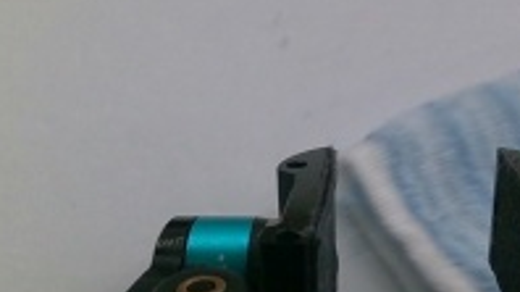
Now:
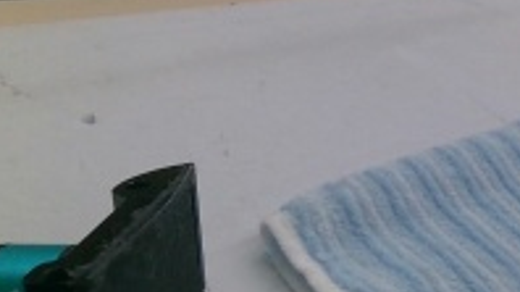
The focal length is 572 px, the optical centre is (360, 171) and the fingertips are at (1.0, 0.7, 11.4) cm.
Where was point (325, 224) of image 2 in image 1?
[430, 165]
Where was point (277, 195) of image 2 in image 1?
[353, 112]
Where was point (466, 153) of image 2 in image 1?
out of view
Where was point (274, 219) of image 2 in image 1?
[359, 154]
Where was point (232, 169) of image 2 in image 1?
[292, 69]
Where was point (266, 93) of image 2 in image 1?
out of view
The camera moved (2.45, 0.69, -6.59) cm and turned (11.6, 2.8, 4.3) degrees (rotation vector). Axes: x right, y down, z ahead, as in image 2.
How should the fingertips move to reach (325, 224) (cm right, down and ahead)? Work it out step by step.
Same point in image 1: (430, 165)
Lens distortion: small
Without the rotation = (430, 165) rotated by (-11.6, -2.8, -4.3) degrees = (406, 278)
Disparity in x = 406 − 325 = 81 px
Pixels from centre = 406 − 360 = 46 px
Depth = (focal length × move right − pixels from centre × move ahead) ÷ disparity = (572 × 2.45 − 46 × (-6.59)) ÷ 81 = (1401.4 − (-303.14)) ÷ 81 = 1704.54 ÷ 81 = 21.0 cm
Right of the camera = (x − centre x) × depth ÷ focal length = (325 − 360) × 21.0 ÷ 572 = -1.3 cm
Down from the camera = (y − centre y) × depth ÷ focal length = (224 − 171) × 21.0 ÷ 572 = 1.9 cm
From the fingertips = (right, down, depth) − fingertips = (-1.3, 1.9, 21.0) − (1.0, 0.7, 11.4) = (-2.3, 1.2, 9.6) cm
Between the fingers? no
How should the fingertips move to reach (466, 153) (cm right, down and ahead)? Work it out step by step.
Same point in image 1: out of view, so can't triangulate
Depth by eye ≈ 25.7 cm
Right of the camera = (x − centre x) × depth ÷ focal length = (466 − 360) × 25.7 ÷ 572 = 4.8 cm
Down from the camera = (y − centre y) × depth ÷ focal length = (153 − 171) × 25.7 ÷ 572 = -0.8 cm
From the fingertips = (right, down, depth) − fingertips = (4.8, -0.8, 25.7) − (1.0, 0.7, 11.4) = (3.8, -1.5, 14.3) cm
Between the fingers? no
